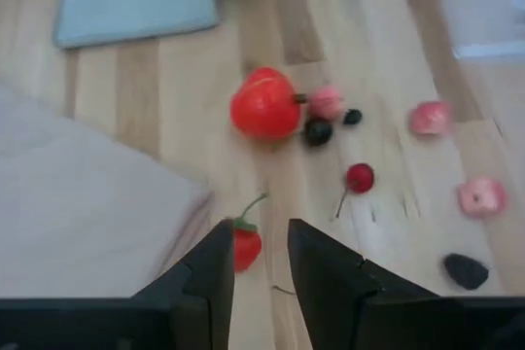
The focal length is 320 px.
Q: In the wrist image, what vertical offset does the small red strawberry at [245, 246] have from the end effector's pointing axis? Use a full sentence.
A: The vertical component of the small red strawberry at [245, 246]'s offset from the gripper axis, in the wrist image, is 0.074 meters down.
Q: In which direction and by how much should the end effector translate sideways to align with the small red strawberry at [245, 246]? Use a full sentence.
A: The side offset from the fingertips to the small red strawberry at [245, 246] works out to 0.001 meters left.
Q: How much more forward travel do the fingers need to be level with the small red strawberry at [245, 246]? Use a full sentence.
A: Depth-wise, along the approach, the small red strawberry at [245, 246] lies in front of the fingers by 0.104 meters.
